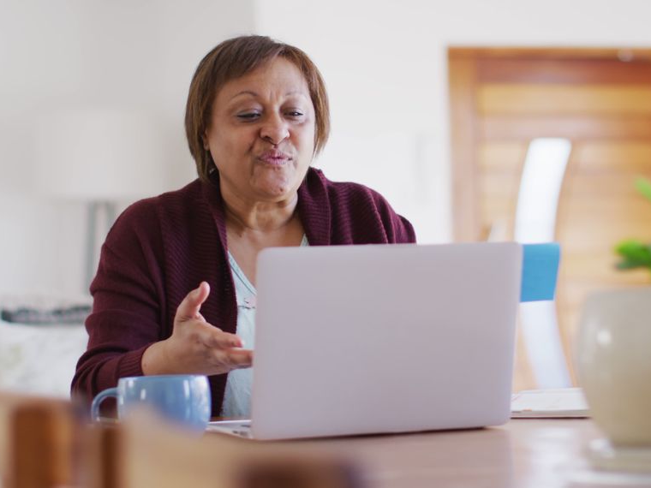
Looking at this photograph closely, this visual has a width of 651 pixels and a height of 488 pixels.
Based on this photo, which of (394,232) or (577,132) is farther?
(577,132)

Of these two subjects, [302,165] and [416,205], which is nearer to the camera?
[302,165]

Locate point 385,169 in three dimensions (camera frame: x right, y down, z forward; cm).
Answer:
(24, -30, 490)

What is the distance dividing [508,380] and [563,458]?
0.26m

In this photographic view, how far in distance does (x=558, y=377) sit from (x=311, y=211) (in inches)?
121

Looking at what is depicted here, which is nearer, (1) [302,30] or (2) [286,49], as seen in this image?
(2) [286,49]

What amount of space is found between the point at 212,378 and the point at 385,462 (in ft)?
2.56

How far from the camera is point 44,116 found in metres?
5.18

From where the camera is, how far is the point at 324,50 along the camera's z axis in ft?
15.9

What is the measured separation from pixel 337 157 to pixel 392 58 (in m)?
0.49

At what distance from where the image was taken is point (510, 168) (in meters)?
5.20

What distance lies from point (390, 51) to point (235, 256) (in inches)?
120

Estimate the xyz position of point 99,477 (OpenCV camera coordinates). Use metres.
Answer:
(-0.13, 0.13, 0.68)

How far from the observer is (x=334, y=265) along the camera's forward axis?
1.27 meters

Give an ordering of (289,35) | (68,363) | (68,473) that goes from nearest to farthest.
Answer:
(68,473)
(68,363)
(289,35)

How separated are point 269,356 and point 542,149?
4102mm

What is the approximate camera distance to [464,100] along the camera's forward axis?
203 inches

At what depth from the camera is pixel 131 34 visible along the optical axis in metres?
5.65

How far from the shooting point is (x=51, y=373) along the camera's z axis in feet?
10.00

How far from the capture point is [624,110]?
5.36 metres

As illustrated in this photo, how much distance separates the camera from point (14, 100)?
5.46 meters

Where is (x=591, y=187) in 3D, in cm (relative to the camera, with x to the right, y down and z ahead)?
(116, -25, 530)

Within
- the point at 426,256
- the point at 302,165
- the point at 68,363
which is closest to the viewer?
the point at 426,256
